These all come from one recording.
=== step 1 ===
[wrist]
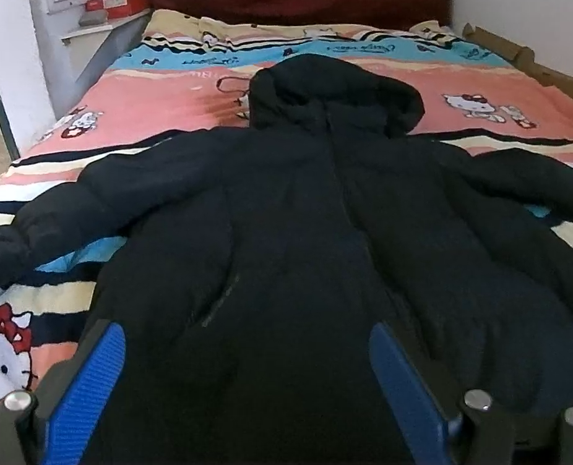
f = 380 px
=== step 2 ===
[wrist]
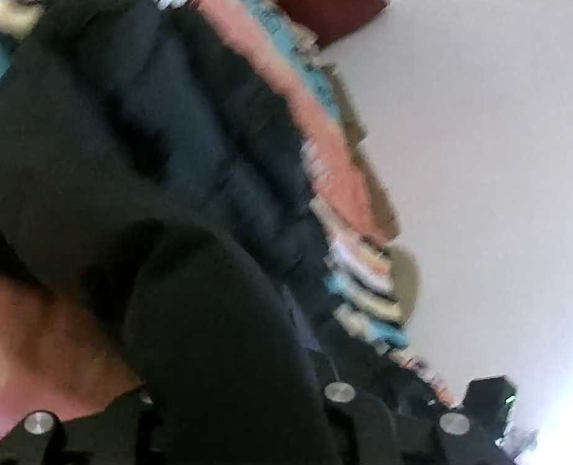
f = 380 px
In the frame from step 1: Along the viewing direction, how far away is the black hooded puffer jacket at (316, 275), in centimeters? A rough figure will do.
33
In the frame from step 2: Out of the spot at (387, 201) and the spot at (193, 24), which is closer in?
spot at (193, 24)
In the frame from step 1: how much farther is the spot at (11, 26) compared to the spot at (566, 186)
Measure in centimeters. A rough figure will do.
54
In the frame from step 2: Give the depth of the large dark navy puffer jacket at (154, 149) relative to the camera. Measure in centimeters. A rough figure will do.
27
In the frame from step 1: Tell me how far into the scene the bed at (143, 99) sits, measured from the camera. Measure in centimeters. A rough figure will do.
88
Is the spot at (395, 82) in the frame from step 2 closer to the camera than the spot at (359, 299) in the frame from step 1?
no
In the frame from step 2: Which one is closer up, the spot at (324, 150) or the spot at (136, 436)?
spot at (136, 436)
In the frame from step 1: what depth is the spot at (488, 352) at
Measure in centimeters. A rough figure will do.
23
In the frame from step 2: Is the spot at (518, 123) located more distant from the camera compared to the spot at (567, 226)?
yes
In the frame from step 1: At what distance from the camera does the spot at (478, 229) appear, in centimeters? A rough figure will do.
41
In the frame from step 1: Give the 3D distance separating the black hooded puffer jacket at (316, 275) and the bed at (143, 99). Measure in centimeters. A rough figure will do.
77
